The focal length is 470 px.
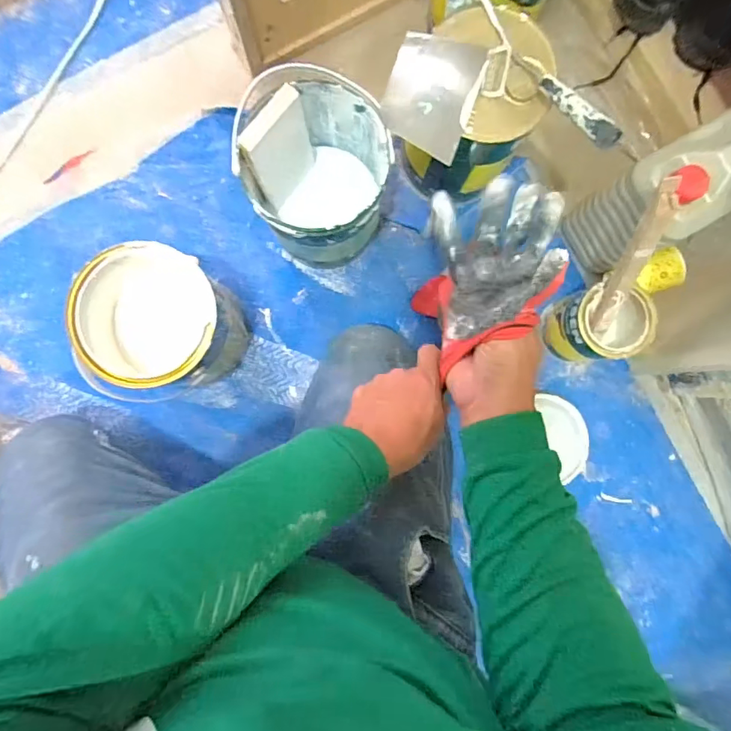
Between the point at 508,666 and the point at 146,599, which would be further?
the point at 508,666

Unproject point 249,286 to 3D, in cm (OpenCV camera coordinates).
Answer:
(-18.0, -12.3, 73.8)

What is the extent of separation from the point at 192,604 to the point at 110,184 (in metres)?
0.72

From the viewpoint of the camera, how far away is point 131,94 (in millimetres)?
737

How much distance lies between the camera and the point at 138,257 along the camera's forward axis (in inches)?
21.76

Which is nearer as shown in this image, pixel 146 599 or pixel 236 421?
pixel 146 599

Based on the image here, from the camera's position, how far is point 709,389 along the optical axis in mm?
644

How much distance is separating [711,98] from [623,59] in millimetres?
137

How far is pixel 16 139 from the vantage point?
28.84 inches

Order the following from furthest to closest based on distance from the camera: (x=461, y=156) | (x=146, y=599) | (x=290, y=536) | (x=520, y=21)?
1. (x=461, y=156)
2. (x=520, y=21)
3. (x=290, y=536)
4. (x=146, y=599)

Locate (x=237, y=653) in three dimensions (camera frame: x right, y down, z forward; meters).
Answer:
(-0.071, 0.160, 0.263)

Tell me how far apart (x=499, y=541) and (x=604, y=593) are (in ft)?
0.26

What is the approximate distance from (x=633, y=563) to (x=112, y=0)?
1226 mm

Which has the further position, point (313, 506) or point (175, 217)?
point (175, 217)

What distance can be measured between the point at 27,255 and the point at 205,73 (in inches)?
15.85

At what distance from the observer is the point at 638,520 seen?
75.7 cm

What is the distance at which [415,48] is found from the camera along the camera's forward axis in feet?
1.82

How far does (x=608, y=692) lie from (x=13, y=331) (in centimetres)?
86.3

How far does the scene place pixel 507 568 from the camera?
1.128 ft

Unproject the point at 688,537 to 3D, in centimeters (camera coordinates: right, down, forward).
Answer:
(51.6, 27.5, 75.7)

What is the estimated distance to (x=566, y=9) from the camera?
735 millimetres

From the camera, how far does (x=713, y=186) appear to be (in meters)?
0.55

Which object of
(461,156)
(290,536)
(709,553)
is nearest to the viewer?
(290,536)
